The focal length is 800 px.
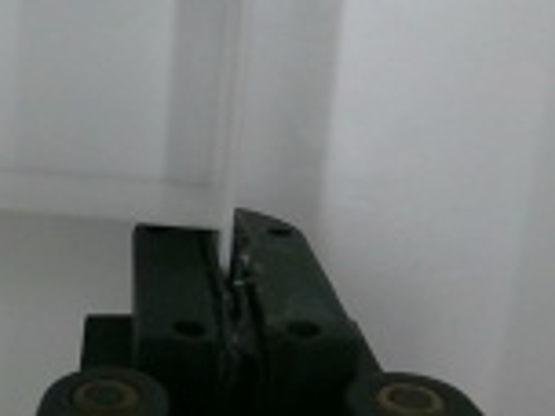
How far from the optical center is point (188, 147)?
14.7 centimetres

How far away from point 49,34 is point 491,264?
0.314 ft

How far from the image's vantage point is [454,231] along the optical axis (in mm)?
161

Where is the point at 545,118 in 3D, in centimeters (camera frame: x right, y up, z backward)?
(4.9, 1.7, -15.9)

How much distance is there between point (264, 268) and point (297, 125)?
0.063m

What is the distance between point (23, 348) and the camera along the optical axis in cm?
14.8

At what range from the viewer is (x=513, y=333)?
164 millimetres

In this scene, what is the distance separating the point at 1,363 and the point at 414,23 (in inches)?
4.02

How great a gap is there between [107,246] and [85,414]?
79 mm

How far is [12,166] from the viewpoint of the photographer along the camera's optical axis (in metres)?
0.142

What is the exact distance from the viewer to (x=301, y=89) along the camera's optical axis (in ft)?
0.500

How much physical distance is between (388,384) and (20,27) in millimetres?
102

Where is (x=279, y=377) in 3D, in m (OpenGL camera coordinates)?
(0.000, -0.017, -0.078)

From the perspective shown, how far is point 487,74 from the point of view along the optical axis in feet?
0.517

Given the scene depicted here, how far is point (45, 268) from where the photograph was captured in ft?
0.470

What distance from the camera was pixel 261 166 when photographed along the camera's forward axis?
154 mm

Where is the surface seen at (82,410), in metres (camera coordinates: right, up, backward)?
(-0.017, -0.018, -0.068)
